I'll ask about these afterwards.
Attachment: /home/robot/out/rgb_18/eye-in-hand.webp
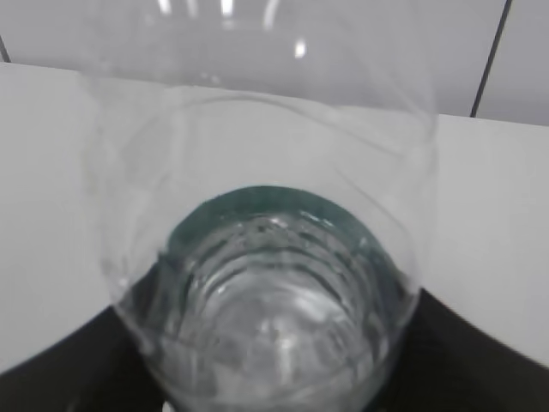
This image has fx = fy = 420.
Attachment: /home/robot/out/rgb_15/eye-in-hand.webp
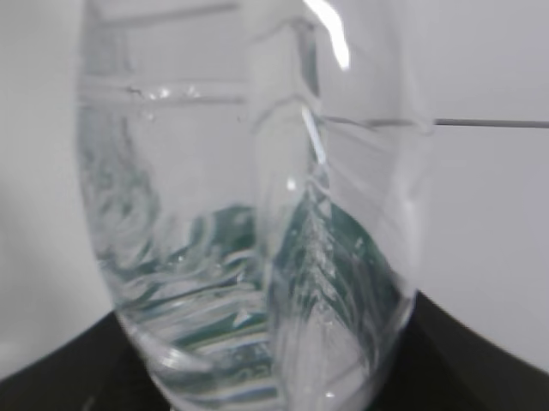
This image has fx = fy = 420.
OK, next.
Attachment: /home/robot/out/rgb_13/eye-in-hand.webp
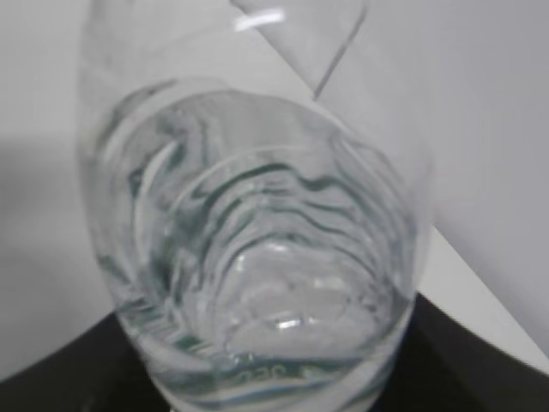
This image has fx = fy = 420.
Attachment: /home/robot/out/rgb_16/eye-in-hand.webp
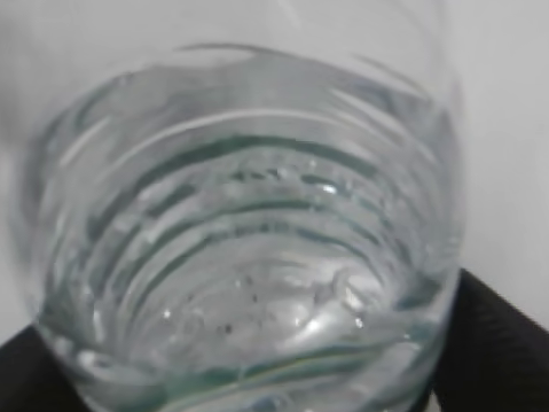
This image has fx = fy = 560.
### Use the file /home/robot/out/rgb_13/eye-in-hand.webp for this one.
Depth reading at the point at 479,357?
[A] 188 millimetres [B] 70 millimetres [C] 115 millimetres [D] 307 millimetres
B

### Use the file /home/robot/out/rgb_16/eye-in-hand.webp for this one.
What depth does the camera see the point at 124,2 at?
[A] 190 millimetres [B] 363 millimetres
B

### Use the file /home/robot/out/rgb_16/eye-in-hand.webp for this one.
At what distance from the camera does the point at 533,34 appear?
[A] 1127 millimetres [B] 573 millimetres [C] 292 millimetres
C

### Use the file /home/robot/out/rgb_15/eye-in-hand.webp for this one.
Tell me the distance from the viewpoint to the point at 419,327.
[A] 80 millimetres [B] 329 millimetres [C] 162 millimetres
A

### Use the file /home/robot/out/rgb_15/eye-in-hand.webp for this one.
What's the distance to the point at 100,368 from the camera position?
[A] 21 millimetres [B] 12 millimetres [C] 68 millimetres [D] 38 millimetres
C

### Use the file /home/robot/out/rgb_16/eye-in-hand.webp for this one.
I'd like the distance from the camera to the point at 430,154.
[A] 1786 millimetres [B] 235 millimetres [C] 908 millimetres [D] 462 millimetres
B

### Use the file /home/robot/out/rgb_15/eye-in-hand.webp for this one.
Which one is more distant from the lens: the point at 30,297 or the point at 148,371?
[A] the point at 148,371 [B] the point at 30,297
B

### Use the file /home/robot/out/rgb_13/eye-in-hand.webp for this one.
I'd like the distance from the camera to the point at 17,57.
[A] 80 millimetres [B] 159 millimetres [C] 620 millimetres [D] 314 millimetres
D

